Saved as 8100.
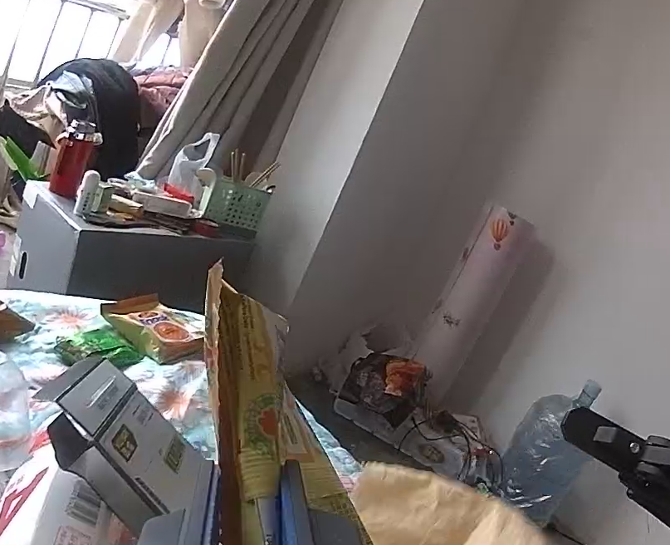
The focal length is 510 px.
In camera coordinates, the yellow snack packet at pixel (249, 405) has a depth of 0.11 m.
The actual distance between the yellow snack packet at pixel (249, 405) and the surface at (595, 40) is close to 2.02 m.
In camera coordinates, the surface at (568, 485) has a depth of 1.43 m.
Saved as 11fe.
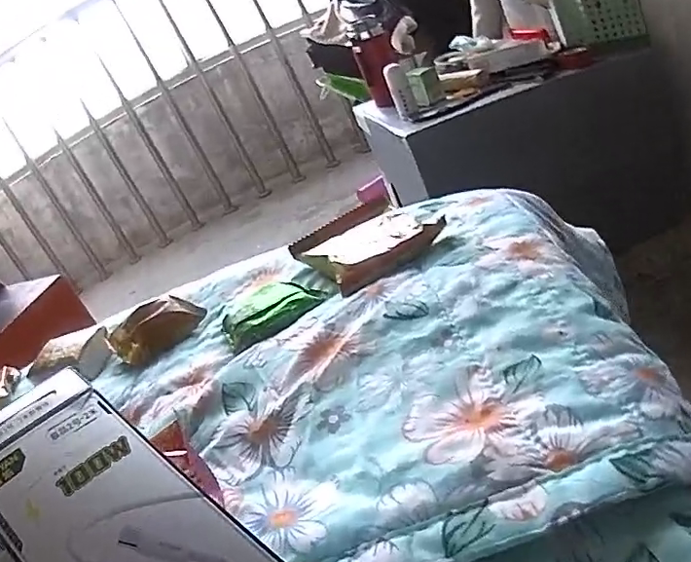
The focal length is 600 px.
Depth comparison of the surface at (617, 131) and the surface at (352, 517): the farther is the surface at (617, 131).
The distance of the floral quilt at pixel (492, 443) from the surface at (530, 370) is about 0.06 m.
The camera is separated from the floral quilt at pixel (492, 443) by 0.25 m.
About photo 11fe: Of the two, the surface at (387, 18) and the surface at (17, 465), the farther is the surface at (387, 18).
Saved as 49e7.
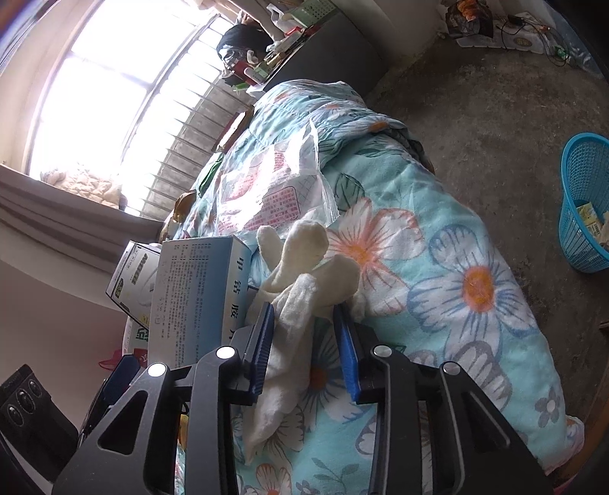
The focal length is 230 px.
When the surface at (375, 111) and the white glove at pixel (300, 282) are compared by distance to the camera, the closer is the white glove at pixel (300, 282).
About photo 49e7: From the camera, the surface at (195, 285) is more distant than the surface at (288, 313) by 0.04 m.
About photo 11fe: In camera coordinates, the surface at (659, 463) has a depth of 0.22 m.
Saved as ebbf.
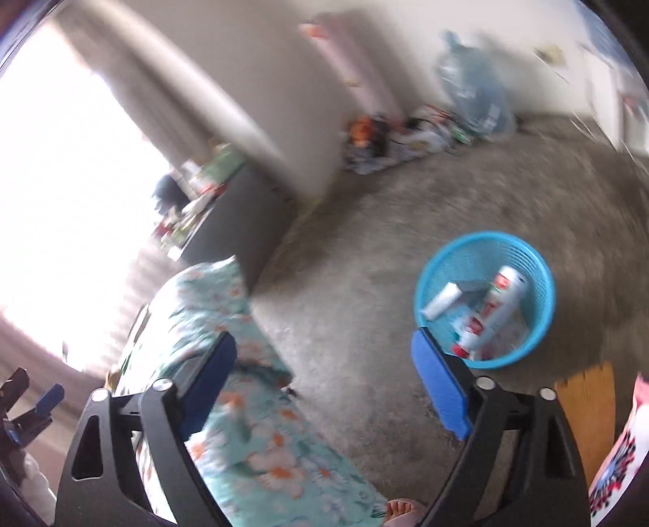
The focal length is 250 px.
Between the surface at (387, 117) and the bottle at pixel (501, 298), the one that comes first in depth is the bottle at pixel (501, 298).
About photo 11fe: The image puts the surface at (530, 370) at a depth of 0.29 m.
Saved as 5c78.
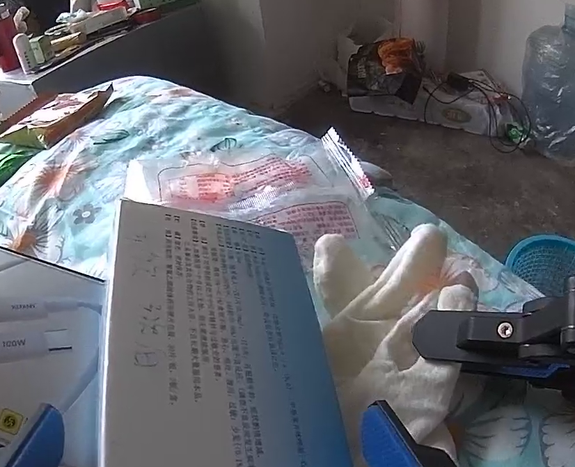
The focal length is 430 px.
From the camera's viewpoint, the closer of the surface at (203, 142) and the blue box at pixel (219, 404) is the blue box at pixel (219, 404).
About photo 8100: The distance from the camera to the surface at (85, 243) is 1.01 m.
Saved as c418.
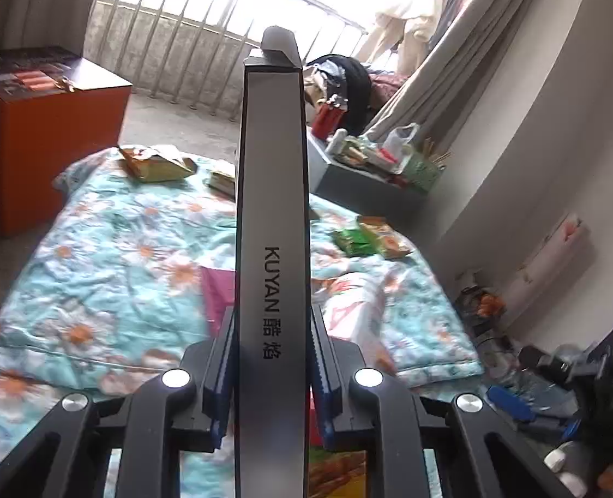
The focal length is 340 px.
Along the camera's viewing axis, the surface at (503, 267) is 1.74 m out.
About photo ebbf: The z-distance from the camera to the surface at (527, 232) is 0.52 m.
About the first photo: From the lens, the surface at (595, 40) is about 1.59 m away.
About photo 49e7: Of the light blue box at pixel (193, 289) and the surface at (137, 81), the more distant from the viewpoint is the surface at (137, 81).
